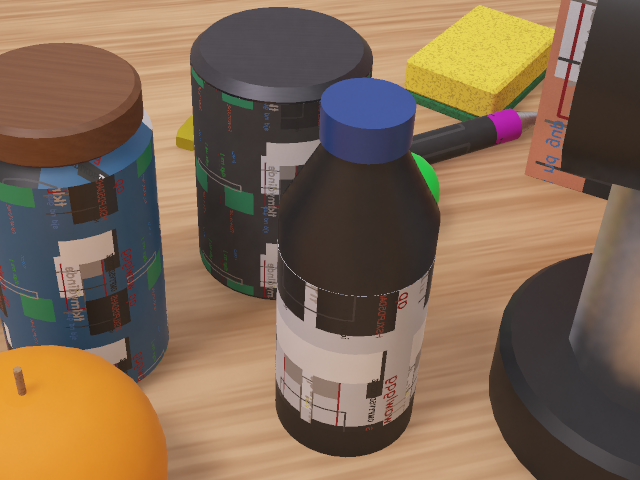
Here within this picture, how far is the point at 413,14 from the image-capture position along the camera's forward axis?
2.178 ft

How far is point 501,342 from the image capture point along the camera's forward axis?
387 mm

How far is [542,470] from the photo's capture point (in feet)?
1.203

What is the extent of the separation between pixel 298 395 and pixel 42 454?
108 mm

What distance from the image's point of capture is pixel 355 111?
30.8 cm

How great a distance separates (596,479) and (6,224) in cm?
22.2

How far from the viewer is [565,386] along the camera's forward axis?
0.367 metres

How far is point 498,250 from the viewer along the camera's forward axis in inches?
18.88

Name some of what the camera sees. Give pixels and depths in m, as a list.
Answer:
- bottle (354, 274): 0.321 m
- can (260, 128): 0.384 m

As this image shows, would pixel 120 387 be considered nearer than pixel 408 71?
Yes

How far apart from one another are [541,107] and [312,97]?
0.549ft

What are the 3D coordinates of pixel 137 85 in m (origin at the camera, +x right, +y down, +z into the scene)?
(-0.062, -0.053, 0.339)

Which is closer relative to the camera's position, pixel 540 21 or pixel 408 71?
pixel 408 71

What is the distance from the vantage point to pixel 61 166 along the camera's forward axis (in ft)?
1.065

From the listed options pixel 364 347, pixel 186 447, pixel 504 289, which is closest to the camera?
pixel 364 347

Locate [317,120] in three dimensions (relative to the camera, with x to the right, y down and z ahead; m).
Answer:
(-0.001, -0.046, 0.384)

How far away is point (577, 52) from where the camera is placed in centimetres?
47.4

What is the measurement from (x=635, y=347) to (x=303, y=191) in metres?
0.127
